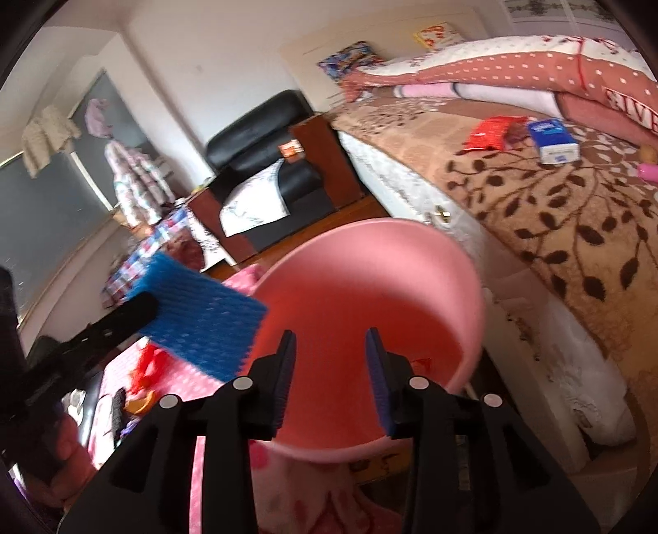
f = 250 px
Input: When you look at this photo, can you tell me which of the two, the spot at pixel (173, 132) or the blue sleeve at (198, 321), is positioned farther away from the camera that took it?
Output: The spot at pixel (173, 132)
Input: What distance is the spot at pixel (198, 279) from the camera at?
Output: 5.5 inches
Input: how far away is the pink bucket at (370, 288) from the camera in this shot
Output: 11.9 inches
Input: For the log: distance between the spot at pixel (417, 242) and the pink bucket at (370, 288)?
Output: 3.8 inches
